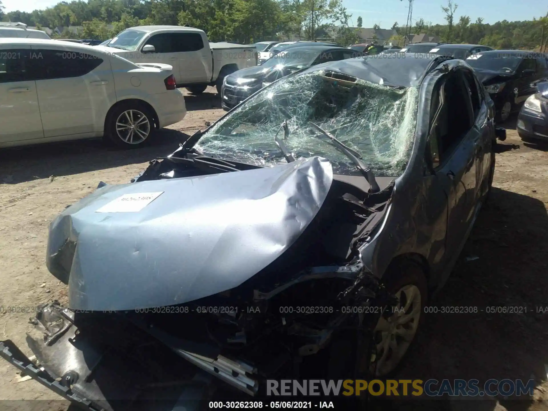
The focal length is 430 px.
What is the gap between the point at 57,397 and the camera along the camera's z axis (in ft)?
8.32

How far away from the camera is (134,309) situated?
180 centimetres

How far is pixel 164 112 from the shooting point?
7.46m

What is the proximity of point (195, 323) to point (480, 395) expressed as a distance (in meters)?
1.72

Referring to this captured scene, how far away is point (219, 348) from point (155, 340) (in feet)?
1.29

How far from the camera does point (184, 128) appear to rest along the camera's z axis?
8.98 metres

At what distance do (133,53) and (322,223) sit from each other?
10.1 meters

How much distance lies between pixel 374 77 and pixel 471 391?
7.55ft

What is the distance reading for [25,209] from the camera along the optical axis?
493cm

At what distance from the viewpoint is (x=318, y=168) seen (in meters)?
2.32

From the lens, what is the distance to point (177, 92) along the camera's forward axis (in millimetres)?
7621

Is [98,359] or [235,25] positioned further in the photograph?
[235,25]

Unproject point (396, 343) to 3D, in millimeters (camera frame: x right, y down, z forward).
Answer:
(706, 796, 2467)

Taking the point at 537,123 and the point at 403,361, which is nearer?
the point at 403,361

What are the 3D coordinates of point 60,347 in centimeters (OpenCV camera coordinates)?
(-114, 76, 228)

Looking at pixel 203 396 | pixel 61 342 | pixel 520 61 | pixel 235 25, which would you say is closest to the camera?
pixel 203 396

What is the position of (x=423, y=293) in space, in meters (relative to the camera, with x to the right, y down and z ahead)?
(0.91, 0.53, 2.59)

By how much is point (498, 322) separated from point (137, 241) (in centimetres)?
258

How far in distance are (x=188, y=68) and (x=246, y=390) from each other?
11.3m

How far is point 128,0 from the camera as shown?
7738 centimetres

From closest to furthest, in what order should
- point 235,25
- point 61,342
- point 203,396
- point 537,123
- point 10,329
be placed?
point 203,396
point 61,342
point 10,329
point 537,123
point 235,25

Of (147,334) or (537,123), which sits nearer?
(147,334)

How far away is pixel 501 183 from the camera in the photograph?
579cm
